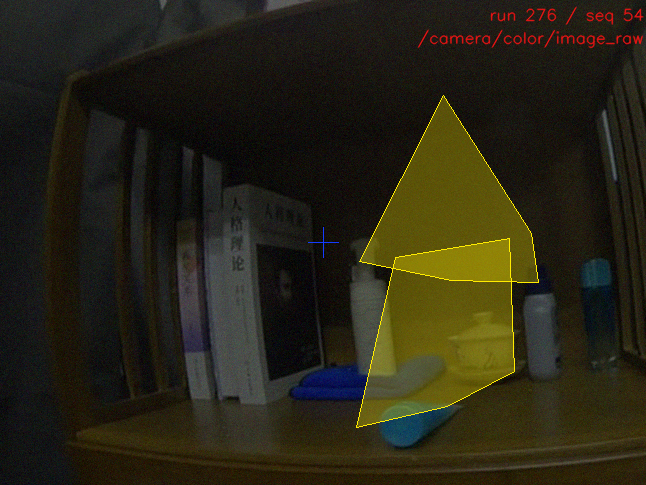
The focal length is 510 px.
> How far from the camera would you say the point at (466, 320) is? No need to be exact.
64 cm.
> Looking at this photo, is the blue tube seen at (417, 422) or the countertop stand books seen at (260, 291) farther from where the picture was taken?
The countertop stand books.
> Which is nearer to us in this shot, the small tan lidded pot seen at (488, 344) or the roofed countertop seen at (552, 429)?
The roofed countertop.
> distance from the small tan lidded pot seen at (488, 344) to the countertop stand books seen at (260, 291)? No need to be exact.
26 cm.
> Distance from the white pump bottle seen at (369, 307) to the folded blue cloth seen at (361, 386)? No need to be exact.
11 cm.
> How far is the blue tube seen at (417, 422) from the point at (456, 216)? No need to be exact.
41 cm.
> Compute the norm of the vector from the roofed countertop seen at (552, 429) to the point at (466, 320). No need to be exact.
33 cm.
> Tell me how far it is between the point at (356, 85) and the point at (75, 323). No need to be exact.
39 cm.
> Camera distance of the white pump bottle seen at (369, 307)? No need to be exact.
58 cm.
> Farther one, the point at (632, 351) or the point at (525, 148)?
The point at (525, 148).
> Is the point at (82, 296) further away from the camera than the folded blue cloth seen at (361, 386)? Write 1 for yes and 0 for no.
1
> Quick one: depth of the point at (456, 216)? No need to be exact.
66 cm.
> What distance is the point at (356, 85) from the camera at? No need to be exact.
54 cm.
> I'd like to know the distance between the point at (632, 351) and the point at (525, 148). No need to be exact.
33 cm.
